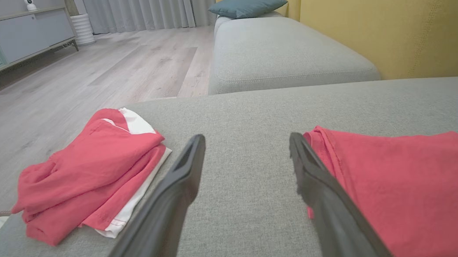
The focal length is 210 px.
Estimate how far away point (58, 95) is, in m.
1.436
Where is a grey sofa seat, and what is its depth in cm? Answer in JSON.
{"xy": [249, 229], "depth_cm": 21.3}
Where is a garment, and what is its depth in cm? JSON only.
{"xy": [82, 189], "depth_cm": 22.9}
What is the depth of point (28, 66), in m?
2.080
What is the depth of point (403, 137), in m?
0.272
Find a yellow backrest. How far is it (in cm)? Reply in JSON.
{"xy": [420, 10], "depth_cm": 56.5}
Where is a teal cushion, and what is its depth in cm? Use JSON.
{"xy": [247, 5], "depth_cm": 158.2}
